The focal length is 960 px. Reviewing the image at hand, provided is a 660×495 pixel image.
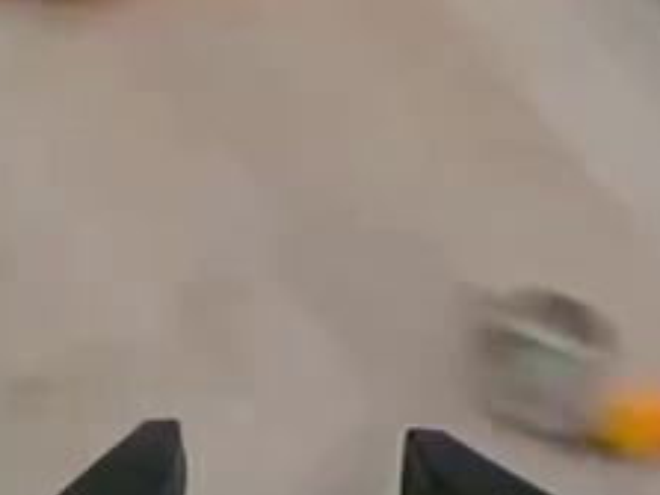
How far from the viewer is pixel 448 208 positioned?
29.2 centimetres

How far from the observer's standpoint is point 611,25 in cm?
31.5

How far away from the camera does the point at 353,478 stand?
0.26m

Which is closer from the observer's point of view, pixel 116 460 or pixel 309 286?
pixel 116 460

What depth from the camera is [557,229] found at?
287 mm

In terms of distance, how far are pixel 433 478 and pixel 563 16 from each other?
0.826 feet

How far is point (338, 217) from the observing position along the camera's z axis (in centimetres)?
29.2

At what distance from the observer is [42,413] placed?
0.27m

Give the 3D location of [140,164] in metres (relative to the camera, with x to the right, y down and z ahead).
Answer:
(-0.061, -0.026, 0.303)

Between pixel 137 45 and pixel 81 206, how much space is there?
6.1 cm

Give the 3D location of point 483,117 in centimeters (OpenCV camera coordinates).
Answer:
(4.6, -3.9, 30.4)

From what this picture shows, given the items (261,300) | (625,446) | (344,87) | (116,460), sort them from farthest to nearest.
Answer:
(344,87) > (261,300) > (625,446) > (116,460)

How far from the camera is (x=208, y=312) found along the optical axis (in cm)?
28.1

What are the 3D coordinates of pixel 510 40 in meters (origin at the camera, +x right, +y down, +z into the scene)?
(0.055, -0.065, 0.315)

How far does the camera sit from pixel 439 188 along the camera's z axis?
295 mm

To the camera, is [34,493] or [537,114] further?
[537,114]

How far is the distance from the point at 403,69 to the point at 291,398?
11.2 cm

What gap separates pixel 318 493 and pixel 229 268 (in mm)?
72

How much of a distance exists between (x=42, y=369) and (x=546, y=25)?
189mm

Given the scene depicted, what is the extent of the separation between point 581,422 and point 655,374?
0.02m

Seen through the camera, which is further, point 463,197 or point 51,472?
point 463,197

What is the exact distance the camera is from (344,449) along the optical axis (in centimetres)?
26.3

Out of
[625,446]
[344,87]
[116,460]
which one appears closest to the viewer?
[116,460]
